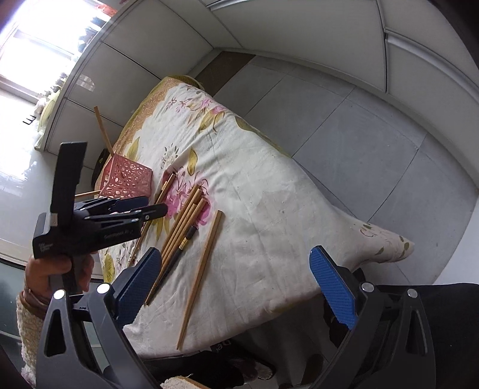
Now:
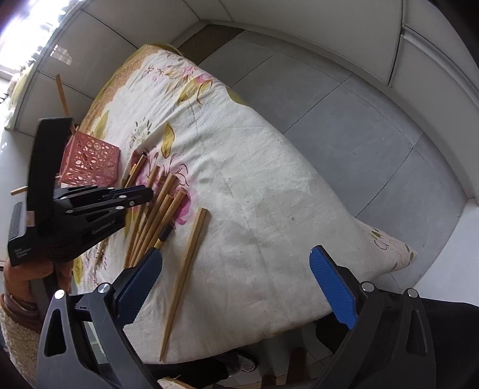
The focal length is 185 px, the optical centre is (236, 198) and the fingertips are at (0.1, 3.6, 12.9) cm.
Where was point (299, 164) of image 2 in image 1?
[287, 171]
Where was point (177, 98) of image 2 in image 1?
[198, 127]
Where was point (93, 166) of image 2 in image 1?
[129, 183]
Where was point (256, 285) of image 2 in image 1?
[257, 266]
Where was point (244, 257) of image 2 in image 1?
[248, 244]
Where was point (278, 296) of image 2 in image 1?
[274, 275]
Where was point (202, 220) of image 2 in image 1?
[218, 220]
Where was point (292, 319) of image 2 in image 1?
[286, 295]
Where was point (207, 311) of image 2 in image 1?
[220, 294]
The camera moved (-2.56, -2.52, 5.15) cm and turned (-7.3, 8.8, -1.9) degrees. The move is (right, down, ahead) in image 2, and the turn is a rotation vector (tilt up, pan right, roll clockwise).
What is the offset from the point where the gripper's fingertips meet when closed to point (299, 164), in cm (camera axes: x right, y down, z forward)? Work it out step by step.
Same point in image 1: (287, 171)
Lens distortion: small
With the camera's turn undone = (287, 171) rotated by (7.3, -8.8, 1.9) degrees = (260, 149)
Parallax in x = 260 - 299 = -39 px
Pixels from centre = 260 - 236 = 24 px
Depth = (focal length · move right - pixels from centre · move ahead) / parallax = (185 · (-2.56) - 24 · 5.15) / (-39) = (-473.6 - 123.6) / (-39) = -597.2 / (-39) = 15.3 cm
Right of the camera ≈ 5.5 cm
Down from the camera ≈ -2.9 cm
Offset = (right, down, depth) - fingertips = (5.5, -2.9, 15.3) - (0.1, 3.6, 12.9) = (5.4, -6.5, 2.4) cm
Would the fingertips close on that exact spot? no
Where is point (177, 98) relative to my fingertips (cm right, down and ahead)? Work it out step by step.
Same point in image 1: (198, 127)
Lens distortion: too large to triangulate
Depth by eye ≈ 23.3 cm
Right of the camera ≈ -8.6 cm
Down from the camera ≈ -14.6 cm
Offset = (right, down, depth) - fingertips = (-8.6, -14.6, 23.3) - (0.1, 3.6, 12.9) = (-8.7, -18.2, 10.4) cm
Would the fingertips close on that exact spot? no
